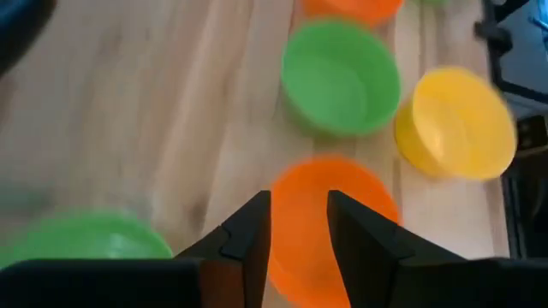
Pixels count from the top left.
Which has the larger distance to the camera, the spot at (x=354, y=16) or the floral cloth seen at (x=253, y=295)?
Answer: not in frame
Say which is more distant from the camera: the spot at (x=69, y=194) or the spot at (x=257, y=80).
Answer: the spot at (x=257, y=80)
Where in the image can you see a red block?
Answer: no red block in view
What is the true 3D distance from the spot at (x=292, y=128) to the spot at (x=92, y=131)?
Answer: about 178mm
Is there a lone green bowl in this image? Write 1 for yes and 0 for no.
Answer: 1
